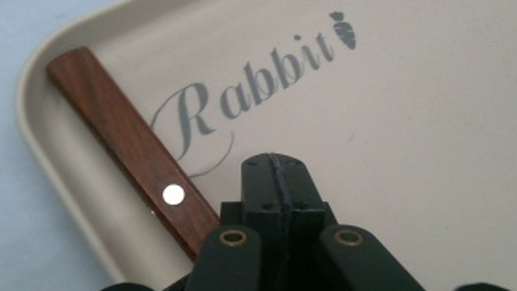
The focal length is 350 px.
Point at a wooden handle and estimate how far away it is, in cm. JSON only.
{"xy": [131, 155], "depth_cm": 10.5}
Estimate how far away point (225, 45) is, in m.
0.13
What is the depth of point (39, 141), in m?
0.10
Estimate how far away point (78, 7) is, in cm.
13.8
